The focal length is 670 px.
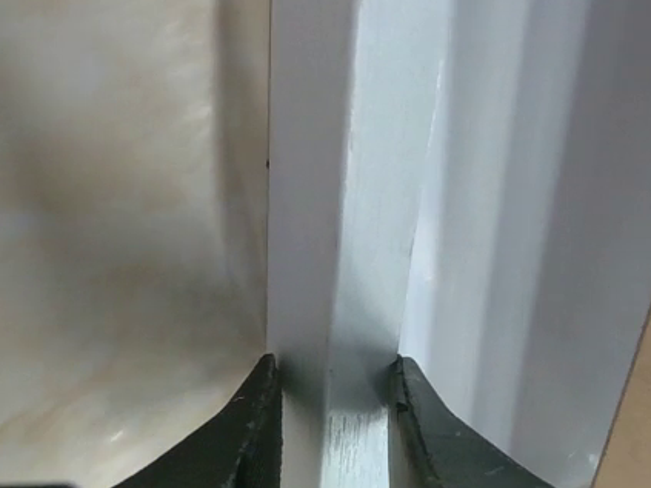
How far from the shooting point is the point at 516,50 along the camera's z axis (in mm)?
159

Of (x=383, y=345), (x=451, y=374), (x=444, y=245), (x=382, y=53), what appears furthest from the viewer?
(x=451, y=374)

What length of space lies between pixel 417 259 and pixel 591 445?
0.441ft

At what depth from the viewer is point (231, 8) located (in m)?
0.114

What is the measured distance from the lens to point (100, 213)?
4.54 inches

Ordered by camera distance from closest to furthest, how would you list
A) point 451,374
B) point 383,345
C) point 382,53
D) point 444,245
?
point 382,53
point 383,345
point 444,245
point 451,374

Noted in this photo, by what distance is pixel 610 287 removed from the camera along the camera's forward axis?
0.230 meters

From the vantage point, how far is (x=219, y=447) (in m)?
0.091

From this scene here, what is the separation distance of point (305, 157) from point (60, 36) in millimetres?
42

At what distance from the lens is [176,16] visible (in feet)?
0.356

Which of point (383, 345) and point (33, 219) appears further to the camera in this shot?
point (383, 345)

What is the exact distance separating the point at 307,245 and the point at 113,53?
45 mm

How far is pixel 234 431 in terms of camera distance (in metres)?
0.097

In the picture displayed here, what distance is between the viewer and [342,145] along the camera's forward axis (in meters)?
0.108

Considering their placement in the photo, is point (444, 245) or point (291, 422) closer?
point (291, 422)

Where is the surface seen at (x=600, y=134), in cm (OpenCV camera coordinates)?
(8.0, -3.1, 19.2)

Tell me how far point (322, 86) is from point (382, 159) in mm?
16

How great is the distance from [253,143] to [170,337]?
0.140 feet

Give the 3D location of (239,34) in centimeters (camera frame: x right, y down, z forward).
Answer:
(-1.5, -3.6, 11.6)

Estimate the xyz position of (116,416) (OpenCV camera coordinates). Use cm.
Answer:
(-4.3, 3.6, 13.6)

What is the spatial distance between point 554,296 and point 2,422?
6.39 inches

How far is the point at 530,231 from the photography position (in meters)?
0.192

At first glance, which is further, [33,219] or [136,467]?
[136,467]
